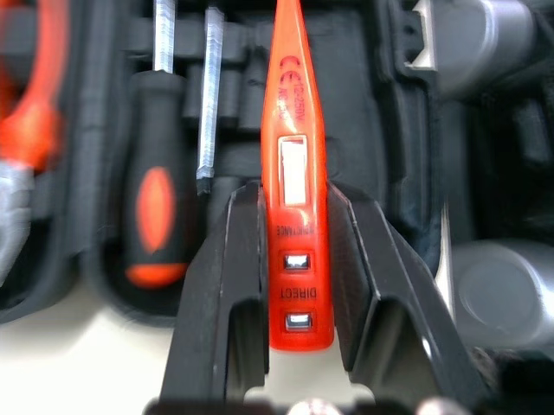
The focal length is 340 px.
**Which object lies further away from the lens, the spot at pixel (175, 16) or the orange tester pen at pixel (294, 199)?**
The spot at pixel (175, 16)

**Depth to the spot at pixel (262, 331), please.**
0.061 m

**Of the spot at pixel (144, 194) and the spot at pixel (363, 368), is the latter farther from the camera? Write 1 for yes and 0 for no.**
0

**Give the depth of the spot at pixel (361, 219) relative to the camera.**
0.071 m

**Compute the depth of the spot at pixel (243, 128) in camera coordinates.**
0.161 m

**How far do you reckon the orange tester pen at pixel (294, 199) is from the spot at pixel (363, 368)?**
0.041 m

